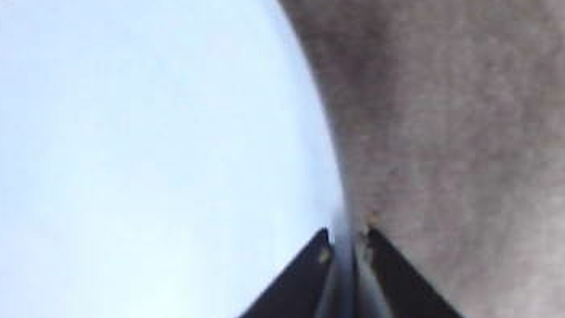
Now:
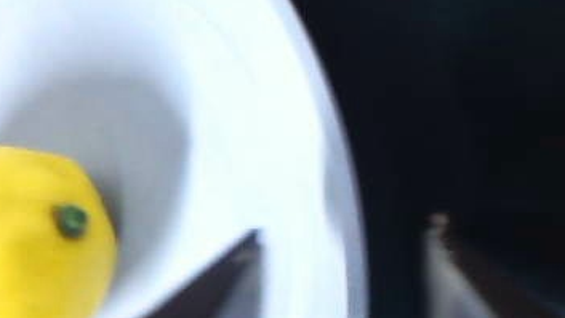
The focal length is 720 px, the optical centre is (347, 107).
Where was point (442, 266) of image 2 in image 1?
on the gripper
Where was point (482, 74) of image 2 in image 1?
out of view
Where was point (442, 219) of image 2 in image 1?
on the gripper
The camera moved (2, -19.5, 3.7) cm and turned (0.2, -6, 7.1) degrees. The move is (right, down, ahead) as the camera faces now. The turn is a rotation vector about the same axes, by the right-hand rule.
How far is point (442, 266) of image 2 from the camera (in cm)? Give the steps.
Same point in image 1: it moves with the camera, so can't triangulate
Estimated depth ~ 11.4 cm
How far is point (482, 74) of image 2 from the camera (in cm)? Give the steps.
Same point in image 1: out of view, so can't triangulate
Estimated depth ~ 13.8 cm
